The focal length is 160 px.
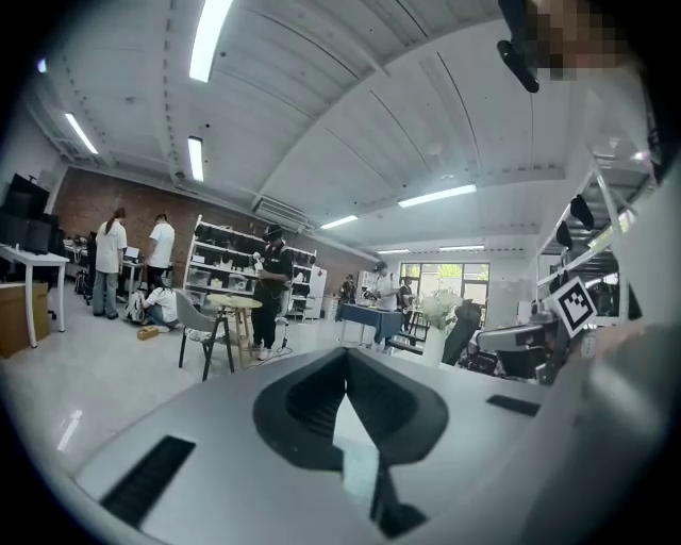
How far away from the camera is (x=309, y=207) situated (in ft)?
12.368

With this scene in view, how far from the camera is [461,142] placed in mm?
1341

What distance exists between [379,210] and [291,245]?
2618 mm

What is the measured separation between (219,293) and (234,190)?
92.19 inches

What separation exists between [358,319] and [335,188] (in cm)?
241.1

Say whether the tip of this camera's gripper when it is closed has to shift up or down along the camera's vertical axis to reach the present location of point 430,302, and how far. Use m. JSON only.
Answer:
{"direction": "down", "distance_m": 0.055}

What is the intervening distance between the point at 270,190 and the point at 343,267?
11.084ft

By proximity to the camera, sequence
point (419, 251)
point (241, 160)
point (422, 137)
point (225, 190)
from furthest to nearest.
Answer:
point (419, 251)
point (225, 190)
point (241, 160)
point (422, 137)

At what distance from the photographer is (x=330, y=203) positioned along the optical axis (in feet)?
11.527

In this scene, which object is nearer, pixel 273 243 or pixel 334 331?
pixel 273 243

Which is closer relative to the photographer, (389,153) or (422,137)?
(422,137)

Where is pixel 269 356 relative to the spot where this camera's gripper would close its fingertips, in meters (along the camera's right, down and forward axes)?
(-0.963, 1.034, 1.713)

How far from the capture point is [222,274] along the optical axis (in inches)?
118.90

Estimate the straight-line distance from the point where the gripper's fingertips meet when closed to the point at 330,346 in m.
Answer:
2.915

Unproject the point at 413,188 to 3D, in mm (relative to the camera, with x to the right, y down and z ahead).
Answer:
(1201, -1439, 2494)

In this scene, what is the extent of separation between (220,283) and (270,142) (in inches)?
111.04

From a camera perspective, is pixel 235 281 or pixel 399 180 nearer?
pixel 399 180

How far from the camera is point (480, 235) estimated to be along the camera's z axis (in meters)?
3.172

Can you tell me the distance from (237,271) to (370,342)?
3.191 metres

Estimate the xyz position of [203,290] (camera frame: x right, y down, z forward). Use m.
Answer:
(-2.885, 0.380, 2.685)

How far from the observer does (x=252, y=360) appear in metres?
1.609

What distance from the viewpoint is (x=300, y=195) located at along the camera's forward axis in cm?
325.5

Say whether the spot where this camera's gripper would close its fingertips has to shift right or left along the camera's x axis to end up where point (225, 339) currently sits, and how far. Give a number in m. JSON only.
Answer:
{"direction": "left", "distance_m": 1.044}

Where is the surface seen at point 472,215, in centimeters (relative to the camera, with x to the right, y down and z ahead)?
(271.2, -118.4, 276.2)

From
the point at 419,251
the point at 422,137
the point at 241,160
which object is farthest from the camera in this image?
the point at 419,251

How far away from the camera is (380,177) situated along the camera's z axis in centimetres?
235.4

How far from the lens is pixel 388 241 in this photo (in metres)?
5.031
